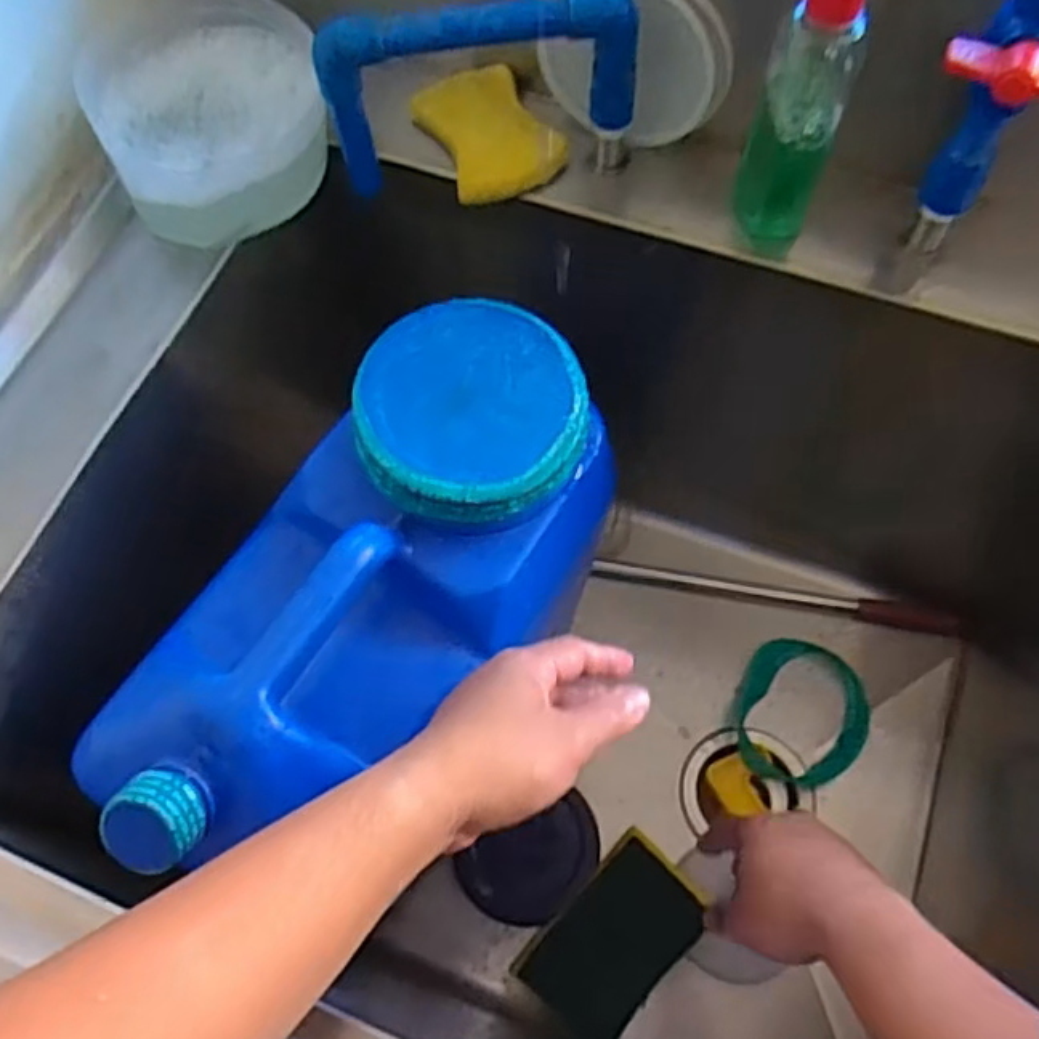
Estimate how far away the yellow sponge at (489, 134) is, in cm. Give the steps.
Edge pixels: (455, 73), (526, 194)
True span ~ 9.0 cm
Apparent span = sqrt((526 - 455)**2 + (194 - 73)**2) = 140 px
Focal length ~ 900 px
Depth = focal length * true span / apparent span = 900 * 9.0 / 140 = 57.9 cm
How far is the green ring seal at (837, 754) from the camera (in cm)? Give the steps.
Edge pixels: (800, 639), (800, 789)
True span ~ 13.4 cm
Apparent span = 789 - 639 = 150 px
Depth = focal length * true span / apparent span = 900 * 13.4 / 150 = 80.4 cm
